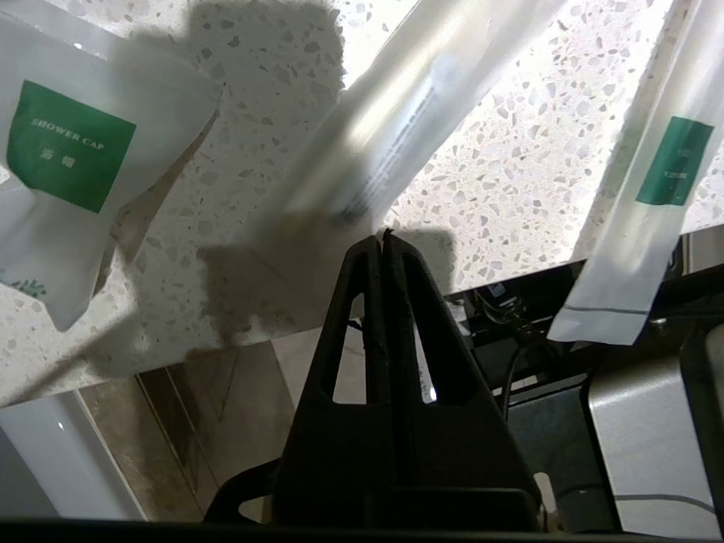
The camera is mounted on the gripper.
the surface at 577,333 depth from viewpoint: 19.8 centimeters
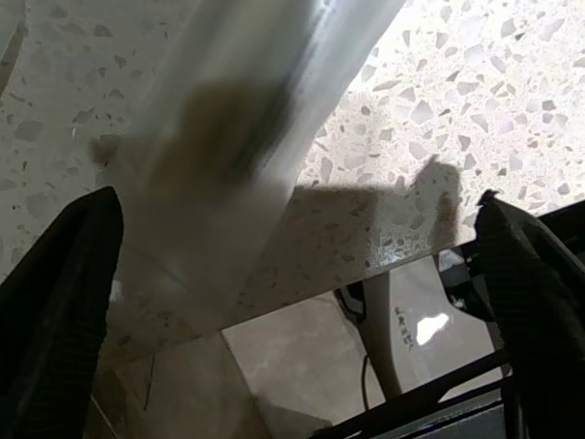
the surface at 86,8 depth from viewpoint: 12.9 centimeters
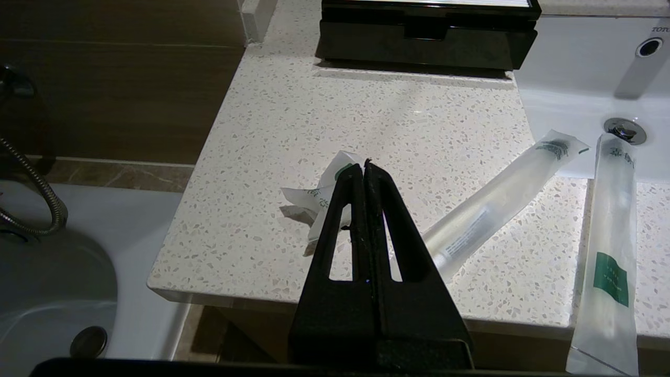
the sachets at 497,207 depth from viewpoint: 26.5 centimeters
